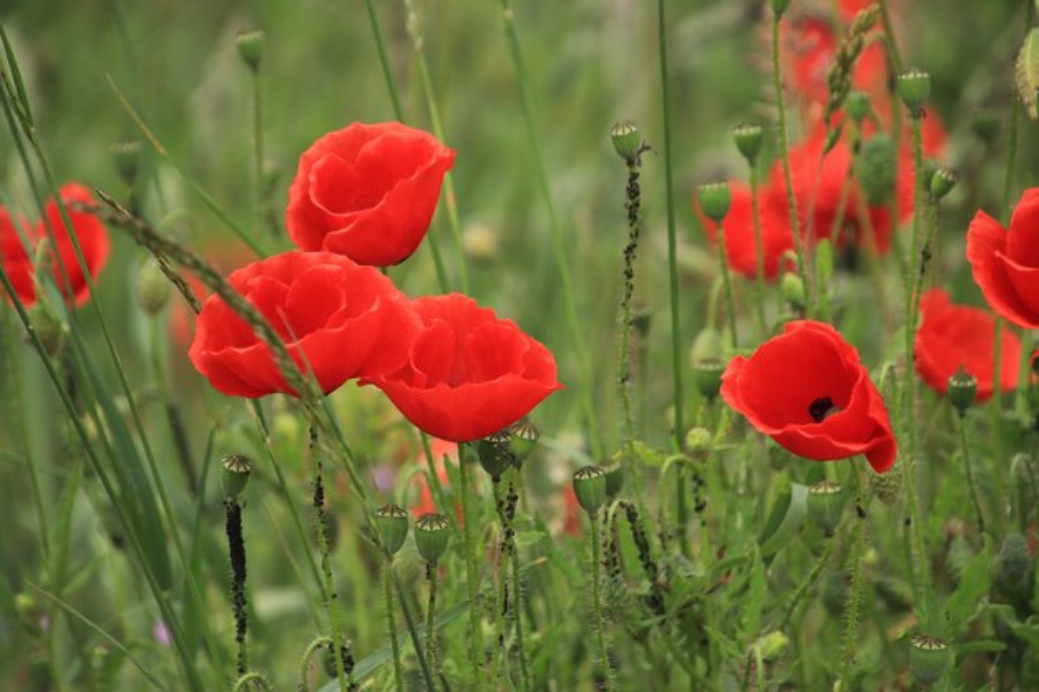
Q: dist the red poppy flower near column 307, row 322 to the spot at column 410, row 193? Measure in meters.
A: about 0.049 m
Q: i need the depth for the red poppy flower near column 307, row 322
Measure in meters.
A: about 0.762 m
Q: What depth would a depth sensor at the camera report for the spot at column 402, row 336? Measure in meters.
A: about 0.740 m
Q: I need the actual distance from the spot at column 246, row 365 to the spot at column 402, row 336, not the on-screen one. Measure in meters.
A: about 0.047 m
Q: Report the depth value at the spot at column 448, row 404. Measure in meters.
A: about 0.727 m
Q: What's the distance to the spot at column 246, row 365 from the camera position? Measure in meters.
A: about 0.719 m
Q: How far away from the viewer does the spot at column 410, row 193 sit? Measure in meters.
A: about 0.776 m
